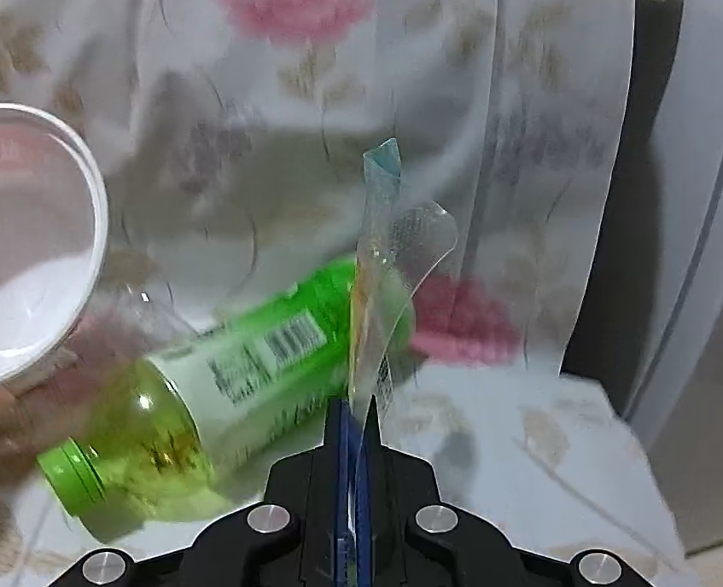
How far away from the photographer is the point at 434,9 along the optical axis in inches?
10.59

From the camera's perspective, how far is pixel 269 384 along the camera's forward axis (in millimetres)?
233

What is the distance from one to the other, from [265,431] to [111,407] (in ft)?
0.23

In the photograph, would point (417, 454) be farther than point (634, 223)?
No

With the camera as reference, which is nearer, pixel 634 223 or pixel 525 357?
pixel 525 357

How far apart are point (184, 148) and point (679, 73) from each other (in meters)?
0.41

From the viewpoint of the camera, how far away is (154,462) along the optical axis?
21.1 cm

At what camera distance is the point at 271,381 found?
23.4 cm

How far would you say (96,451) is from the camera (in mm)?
194

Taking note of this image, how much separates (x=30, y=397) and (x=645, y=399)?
1.658 feet

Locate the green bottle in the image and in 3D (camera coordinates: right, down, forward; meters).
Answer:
[249,375], at (-0.049, 0.037, 0.227)

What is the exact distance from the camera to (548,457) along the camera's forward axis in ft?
0.81

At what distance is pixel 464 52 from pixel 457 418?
0.677 ft

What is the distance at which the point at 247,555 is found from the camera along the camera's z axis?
2.81 inches

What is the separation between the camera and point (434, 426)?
10.79 inches

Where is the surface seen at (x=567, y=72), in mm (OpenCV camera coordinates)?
(121, -128, 273)

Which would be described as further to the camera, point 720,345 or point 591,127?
point 720,345

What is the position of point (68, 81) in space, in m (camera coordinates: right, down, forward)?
(-0.183, -0.133, 0.274)
